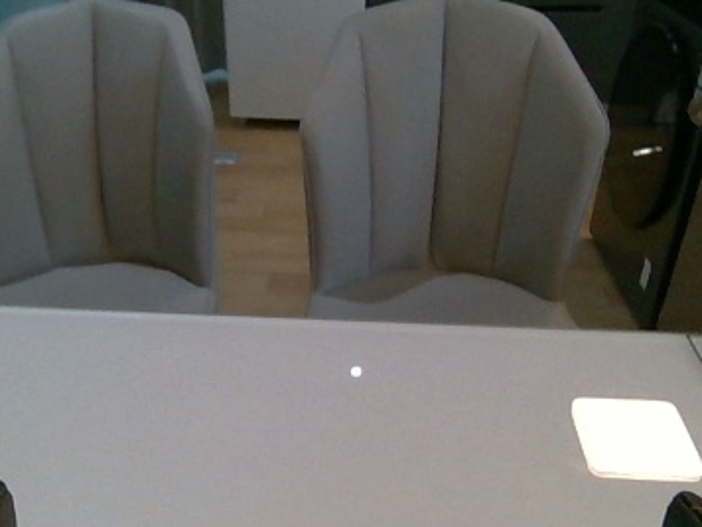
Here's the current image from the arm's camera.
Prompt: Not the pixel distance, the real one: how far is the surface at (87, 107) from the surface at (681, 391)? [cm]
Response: 93.5 cm

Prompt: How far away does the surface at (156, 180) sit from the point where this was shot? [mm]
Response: 1253 mm

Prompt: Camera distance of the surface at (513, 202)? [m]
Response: 1.228 m

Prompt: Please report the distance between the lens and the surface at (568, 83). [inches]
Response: 45.4 in

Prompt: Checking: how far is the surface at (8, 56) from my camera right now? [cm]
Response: 117.0 cm

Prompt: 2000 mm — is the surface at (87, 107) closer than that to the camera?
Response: Yep

